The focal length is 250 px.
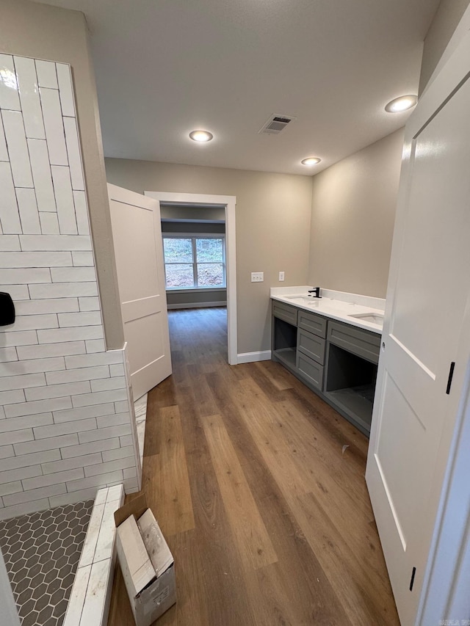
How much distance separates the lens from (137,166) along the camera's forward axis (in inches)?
103

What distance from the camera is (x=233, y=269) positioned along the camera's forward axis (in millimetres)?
3047

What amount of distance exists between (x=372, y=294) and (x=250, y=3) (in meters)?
2.21

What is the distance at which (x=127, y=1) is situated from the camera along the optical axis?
1057 millimetres

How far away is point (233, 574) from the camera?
3.66 ft

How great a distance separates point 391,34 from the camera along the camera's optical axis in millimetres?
1213

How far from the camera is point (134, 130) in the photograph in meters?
2.03

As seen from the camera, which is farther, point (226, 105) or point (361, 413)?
point (361, 413)

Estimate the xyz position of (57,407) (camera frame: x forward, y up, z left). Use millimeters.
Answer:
(1311, -502, 939)

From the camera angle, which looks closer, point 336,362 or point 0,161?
point 0,161

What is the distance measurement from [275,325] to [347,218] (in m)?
1.52

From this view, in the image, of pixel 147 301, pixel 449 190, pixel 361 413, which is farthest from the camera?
pixel 147 301

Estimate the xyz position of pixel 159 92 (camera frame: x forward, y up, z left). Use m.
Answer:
(1.61, 1.43, 0.49)

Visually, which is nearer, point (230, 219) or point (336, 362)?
point (336, 362)

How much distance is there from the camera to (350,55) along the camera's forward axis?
52.4 inches

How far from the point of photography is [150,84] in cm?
153

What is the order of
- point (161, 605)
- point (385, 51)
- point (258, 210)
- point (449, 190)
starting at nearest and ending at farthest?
point (449, 190) < point (161, 605) < point (385, 51) < point (258, 210)

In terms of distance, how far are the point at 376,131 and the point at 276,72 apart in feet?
3.82

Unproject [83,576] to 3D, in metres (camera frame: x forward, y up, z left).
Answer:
(1.05, -1.12, 0.64)

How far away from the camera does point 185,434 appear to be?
6.66 ft

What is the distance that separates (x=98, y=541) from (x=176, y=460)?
64 cm

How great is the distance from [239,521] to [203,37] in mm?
2513

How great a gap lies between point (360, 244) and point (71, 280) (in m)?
2.54
